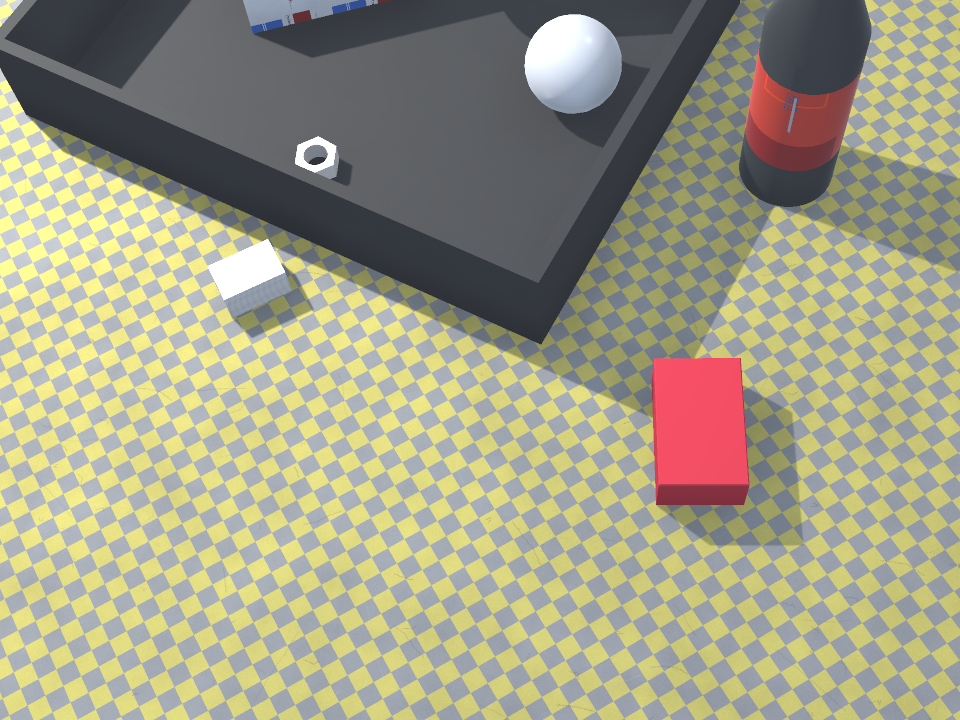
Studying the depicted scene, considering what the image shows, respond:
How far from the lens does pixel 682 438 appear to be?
81.1 cm

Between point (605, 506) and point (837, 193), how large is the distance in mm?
263

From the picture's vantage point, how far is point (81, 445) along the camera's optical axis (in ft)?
2.841

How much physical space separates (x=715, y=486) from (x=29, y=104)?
52.8cm

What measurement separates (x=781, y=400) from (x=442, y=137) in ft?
0.937

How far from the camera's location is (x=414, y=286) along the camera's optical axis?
901mm

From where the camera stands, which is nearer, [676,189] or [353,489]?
[353,489]

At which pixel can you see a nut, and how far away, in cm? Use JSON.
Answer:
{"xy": [318, 150], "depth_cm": 94.4}

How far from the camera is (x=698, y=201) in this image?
92.0cm

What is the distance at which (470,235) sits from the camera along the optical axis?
3.001 ft

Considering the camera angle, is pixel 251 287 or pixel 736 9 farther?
pixel 736 9

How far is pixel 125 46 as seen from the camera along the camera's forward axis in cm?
100.4

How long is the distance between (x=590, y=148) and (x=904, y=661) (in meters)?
0.379

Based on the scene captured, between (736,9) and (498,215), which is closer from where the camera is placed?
(498,215)

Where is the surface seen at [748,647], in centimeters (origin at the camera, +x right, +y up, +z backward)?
(14.8, -15.8, -78.5)

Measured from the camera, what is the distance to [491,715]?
0.776 metres

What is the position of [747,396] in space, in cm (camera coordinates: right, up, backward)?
(16.0, -2.2, -85.4)

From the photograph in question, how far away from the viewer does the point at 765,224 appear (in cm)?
90.9
